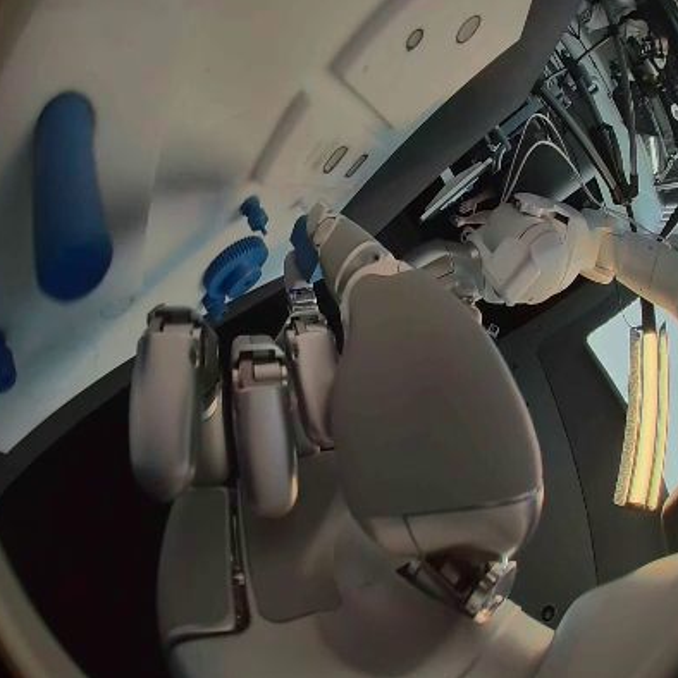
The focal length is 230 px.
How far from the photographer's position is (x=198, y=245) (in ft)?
0.44

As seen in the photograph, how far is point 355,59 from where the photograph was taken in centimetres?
7.8

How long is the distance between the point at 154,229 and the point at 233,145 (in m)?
0.05

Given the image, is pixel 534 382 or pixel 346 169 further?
pixel 534 382

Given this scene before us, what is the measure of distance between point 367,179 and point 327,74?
0.569 ft

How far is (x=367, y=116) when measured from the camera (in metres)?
0.13

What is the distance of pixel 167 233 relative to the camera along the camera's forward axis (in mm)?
103

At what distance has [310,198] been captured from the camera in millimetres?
198

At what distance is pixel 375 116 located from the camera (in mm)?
134

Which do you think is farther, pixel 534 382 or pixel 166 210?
pixel 534 382

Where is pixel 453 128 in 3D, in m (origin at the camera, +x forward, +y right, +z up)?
(0.260, 0.170, 0.252)

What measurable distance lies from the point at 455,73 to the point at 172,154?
210mm

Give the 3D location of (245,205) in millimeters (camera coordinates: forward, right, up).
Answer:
(138, -64, 70)

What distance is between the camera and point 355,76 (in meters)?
0.09

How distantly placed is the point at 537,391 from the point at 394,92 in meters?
2.31

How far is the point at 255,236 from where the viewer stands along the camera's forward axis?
184mm

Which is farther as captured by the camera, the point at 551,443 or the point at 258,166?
the point at 551,443
